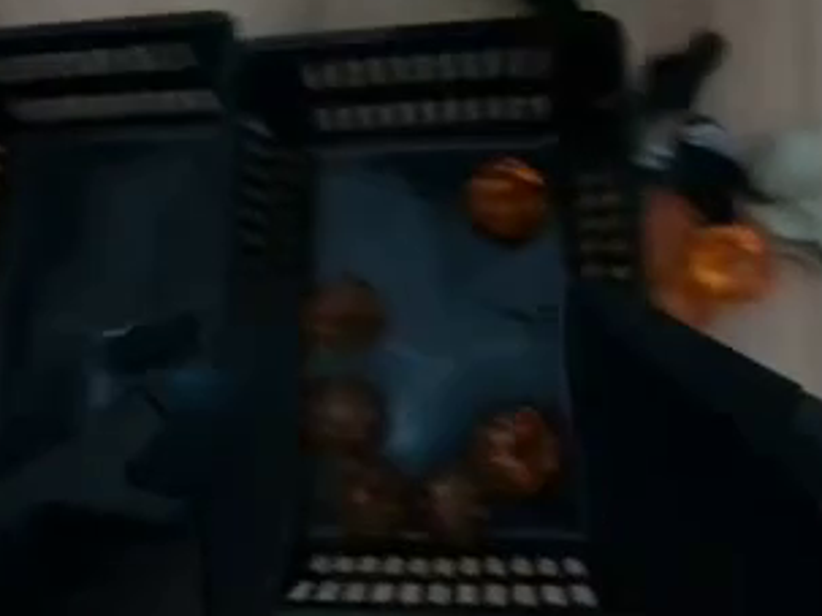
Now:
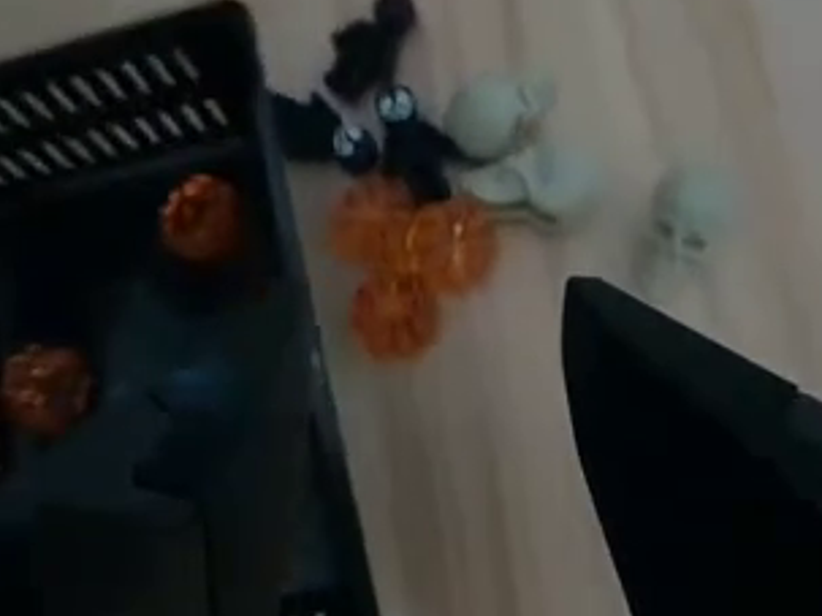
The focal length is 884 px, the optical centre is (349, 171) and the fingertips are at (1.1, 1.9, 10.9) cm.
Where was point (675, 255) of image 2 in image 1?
out of view
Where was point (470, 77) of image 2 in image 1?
[765, 123]
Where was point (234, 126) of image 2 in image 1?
[555, 122]
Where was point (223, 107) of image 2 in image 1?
[553, 103]
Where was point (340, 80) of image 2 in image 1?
[649, 101]
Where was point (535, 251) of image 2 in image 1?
[802, 284]
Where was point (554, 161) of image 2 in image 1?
out of view
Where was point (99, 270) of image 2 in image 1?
[396, 222]
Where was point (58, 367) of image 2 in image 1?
[353, 302]
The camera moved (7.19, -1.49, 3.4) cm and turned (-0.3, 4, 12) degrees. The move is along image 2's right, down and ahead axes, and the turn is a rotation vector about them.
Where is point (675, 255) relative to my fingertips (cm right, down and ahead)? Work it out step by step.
In image 1: out of view, so can't triangulate
Estimated depth: about 23.1 cm
Right of the camera = (x - centre x) * depth / focal length = (675 - 349) * 23.1 / 884 = 8.5 cm
Down from the camera = (y - centre y) * depth / focal length = (255 - 171) * 23.1 / 884 = 2.2 cm
Offset = (right, down, depth) - fingertips = (8.5, 2.2, 23.1) - (1.1, 1.9, 10.9) = (7.4, 0.3, 12.2) cm
Between the fingers? no
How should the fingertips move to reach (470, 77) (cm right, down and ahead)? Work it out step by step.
In image 1: (765, 123)
Lens distortion: small
With the camera's turn undone = (765, 123) rotated by (0.3, -4, -12) degrees = (674, 43)
Shift in x = 674 - 470 = 204 px
Pixels from centre = 674 - 349 = 325 px
Depth = (focal length * move right - pixels from centre * move ahead) / shift = (884 * 7.19 - 325 * 3.4) / 204 = (6355.96 - 1105) / 204 = 5250.96 / 204 = 25.7 cm
Right of the camera = (x - centre x) * depth / focal length = (470 - 349) * 25.7 / 884 = 3.5 cm
Down from the camera = (y - centre y) * depth / focal length = (77 - 171) * 25.7 / 884 = -2.7 cm
Offset = (right, down, depth) - fingertips = (3.5, -2.7, 25.7) - (1.1, 1.9, 10.9) = (2.4, -4.6, 14.8) cm
Between the fingers? no
